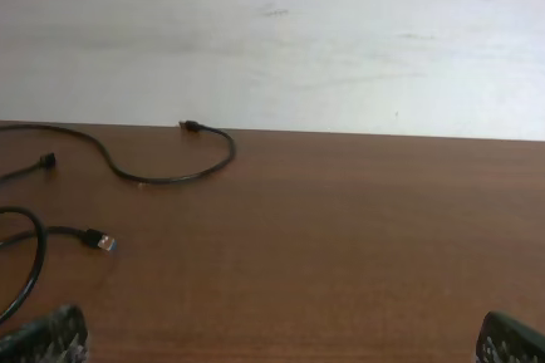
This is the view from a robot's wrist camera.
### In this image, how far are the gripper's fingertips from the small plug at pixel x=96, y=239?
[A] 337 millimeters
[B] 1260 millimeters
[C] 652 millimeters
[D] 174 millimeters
A

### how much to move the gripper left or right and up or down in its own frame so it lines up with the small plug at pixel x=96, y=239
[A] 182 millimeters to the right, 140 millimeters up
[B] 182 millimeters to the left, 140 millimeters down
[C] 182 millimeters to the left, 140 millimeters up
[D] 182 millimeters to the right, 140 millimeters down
B

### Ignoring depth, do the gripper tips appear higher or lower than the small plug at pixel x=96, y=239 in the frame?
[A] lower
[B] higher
A

